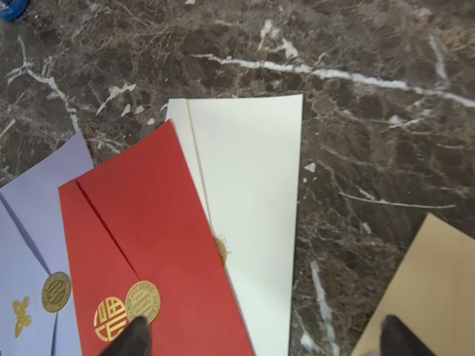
gripper advance to level with the gold seal at (57,287) (cm) = 9.7
the gold butterfly at (25,321) left-right relation to gripper = left
the gold seal at (57,287) L/R = left
the gold butterfly at (25,321) camera range (cm) = 22.0
